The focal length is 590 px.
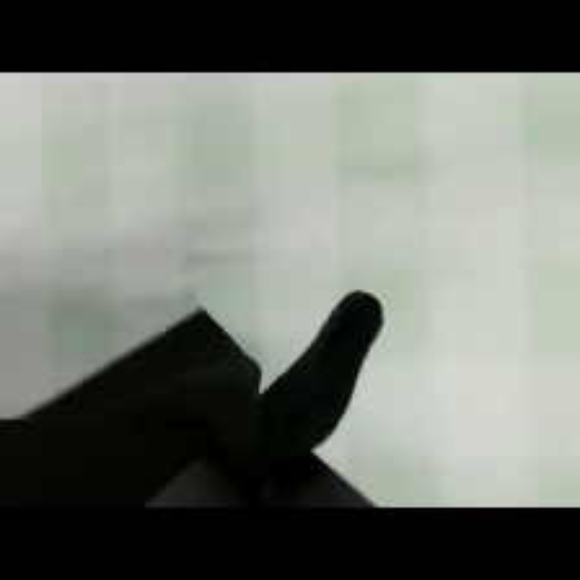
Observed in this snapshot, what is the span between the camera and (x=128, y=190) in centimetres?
31.5

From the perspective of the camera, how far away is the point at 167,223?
310 millimetres

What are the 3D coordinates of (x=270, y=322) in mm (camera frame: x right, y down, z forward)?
(9, 0, 295)

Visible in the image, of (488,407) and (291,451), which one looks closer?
(291,451)

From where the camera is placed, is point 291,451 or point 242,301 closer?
point 291,451

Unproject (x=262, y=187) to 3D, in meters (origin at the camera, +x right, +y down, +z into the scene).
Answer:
(0.005, -0.067, 0.295)

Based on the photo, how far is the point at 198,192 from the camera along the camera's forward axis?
30.4cm

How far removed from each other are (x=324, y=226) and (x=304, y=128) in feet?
0.160

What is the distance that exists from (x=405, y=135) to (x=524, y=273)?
0.270 feet

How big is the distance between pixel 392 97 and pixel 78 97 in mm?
164

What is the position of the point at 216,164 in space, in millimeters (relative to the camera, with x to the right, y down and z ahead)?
(-18, -80, 301)

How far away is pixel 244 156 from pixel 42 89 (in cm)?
12.2

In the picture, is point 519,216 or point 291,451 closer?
point 291,451

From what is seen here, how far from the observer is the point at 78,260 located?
325mm

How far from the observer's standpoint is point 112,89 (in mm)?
313

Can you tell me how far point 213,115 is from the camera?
29.9 cm

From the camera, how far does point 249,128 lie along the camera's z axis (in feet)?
0.967

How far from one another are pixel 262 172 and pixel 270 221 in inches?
0.97

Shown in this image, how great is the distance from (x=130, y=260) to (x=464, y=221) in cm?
16.8

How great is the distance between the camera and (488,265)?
26.7cm

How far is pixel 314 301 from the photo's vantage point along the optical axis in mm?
289
